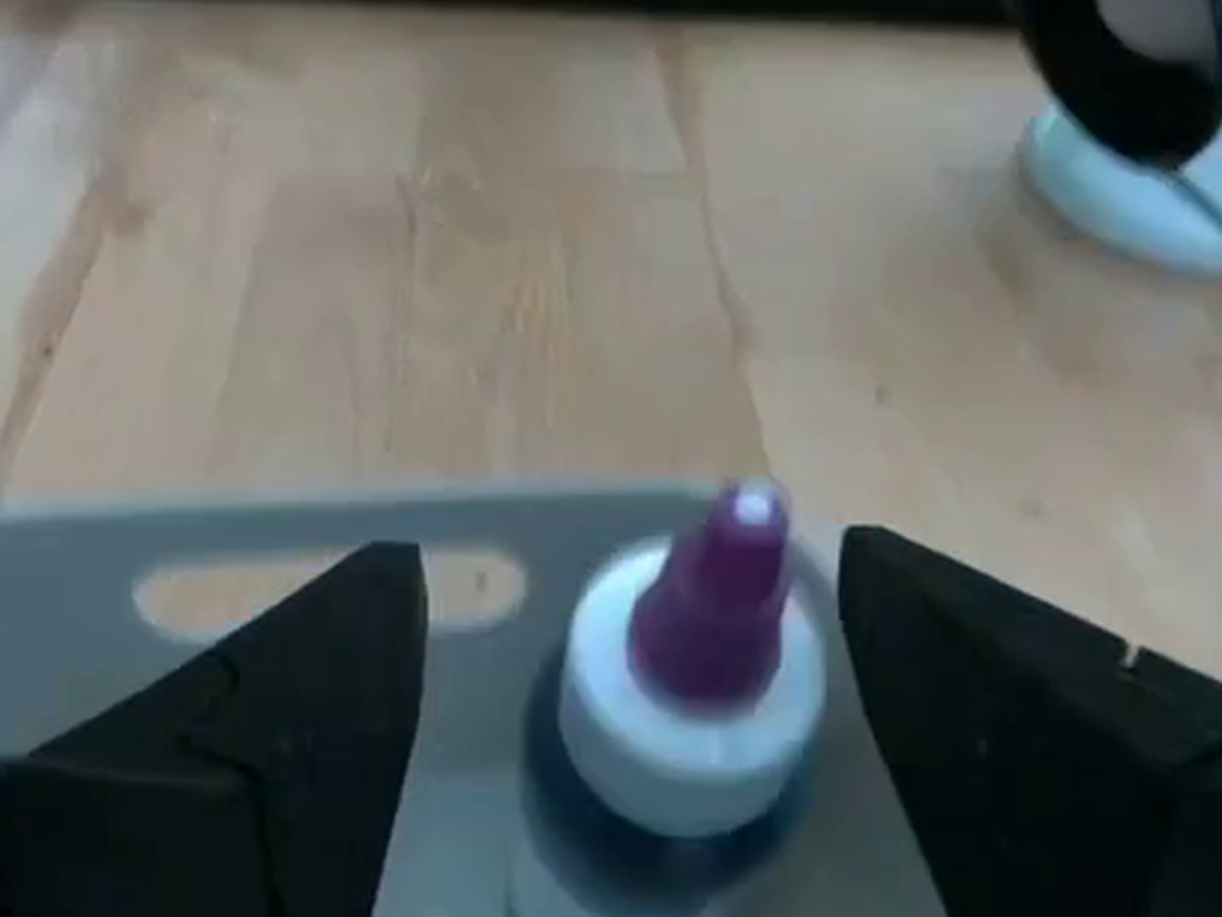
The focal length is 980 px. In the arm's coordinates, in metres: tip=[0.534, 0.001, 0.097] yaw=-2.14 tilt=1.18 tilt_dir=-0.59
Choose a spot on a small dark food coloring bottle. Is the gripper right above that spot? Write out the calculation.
Small dark food coloring bottle: pixel (696, 663)
Spot straight below the gripper: (628, 615)
Offset right in the image ≈ 0.007 m
Offset up in the image ≈ -0.009 m
Image right, in the arm's axes = (cos(yaw), sin(yaw)) = (cos(-2.14), sin(-2.14)) = (-0.539, -0.842)
Image up, in the arm's axes = (-sin(yaw), cos(yaw)) = (0.842, -0.539)
Move = offset right × image right + offset up × image up = 0.007 × (-0.539, -0.842) + (-0.009) × (0.842, -0.539) = (-0.011, -0.001) m
Target = tip + move = (0.534, 0.001) + (-0.011, -0.001) = (0.523, 0.000) m
Length of the move = √((-0.011)² + (-0.001)²) = 0.011 m
Lined up (within 0.02 m)? 0.011 < 0.02, so yes
